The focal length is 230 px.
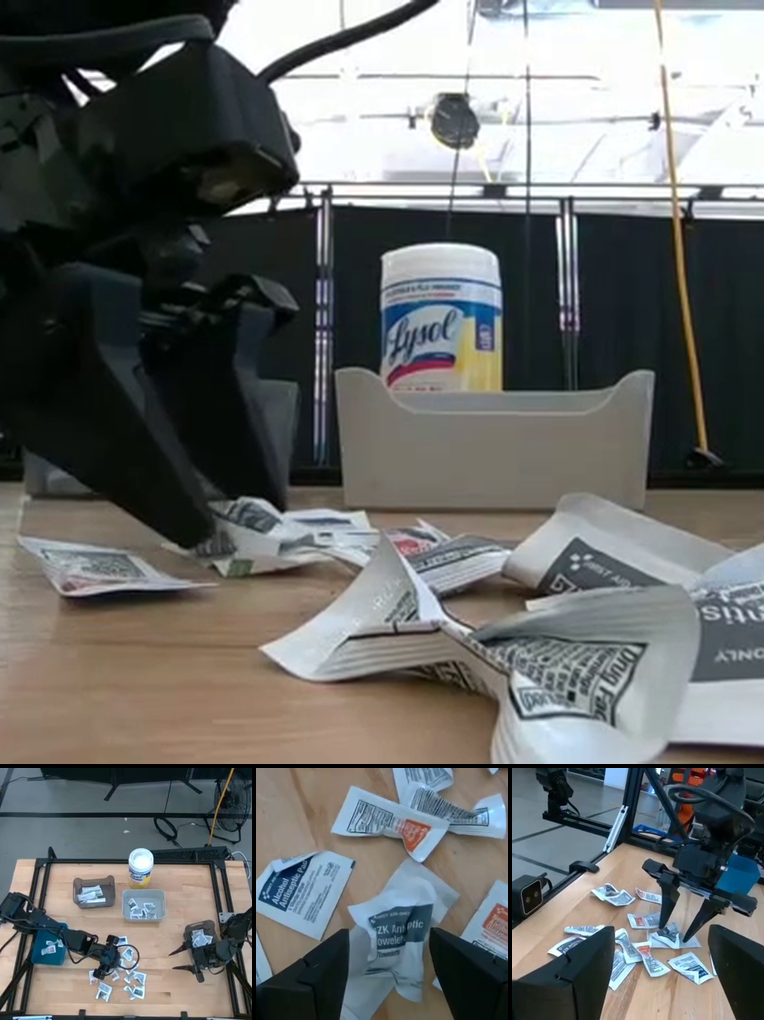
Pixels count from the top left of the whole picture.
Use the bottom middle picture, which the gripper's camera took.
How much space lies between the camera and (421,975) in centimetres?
10.7

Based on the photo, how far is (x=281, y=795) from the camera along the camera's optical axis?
0.15m

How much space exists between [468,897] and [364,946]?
5.9 centimetres

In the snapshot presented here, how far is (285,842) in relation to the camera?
0.448 feet

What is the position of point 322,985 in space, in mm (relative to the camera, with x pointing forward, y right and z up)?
(64, -17, -26)

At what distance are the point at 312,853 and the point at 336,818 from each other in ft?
0.09

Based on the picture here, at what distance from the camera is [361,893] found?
125 millimetres

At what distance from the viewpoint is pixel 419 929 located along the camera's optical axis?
109mm

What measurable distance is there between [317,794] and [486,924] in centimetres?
12.7

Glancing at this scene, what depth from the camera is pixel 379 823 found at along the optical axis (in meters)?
0.13

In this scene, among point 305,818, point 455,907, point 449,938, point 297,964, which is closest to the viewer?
point 297,964

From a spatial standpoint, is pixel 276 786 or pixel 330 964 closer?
pixel 330 964

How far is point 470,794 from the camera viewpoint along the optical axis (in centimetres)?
13.9

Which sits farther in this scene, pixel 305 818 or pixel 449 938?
pixel 305 818

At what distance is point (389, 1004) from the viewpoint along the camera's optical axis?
10.8cm

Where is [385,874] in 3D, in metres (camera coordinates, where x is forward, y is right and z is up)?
(0.127, 0.002, 0.011)

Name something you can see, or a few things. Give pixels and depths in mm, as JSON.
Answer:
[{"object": "crumpled antiseptic towelette packet", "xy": [399, 938], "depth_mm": 107}]
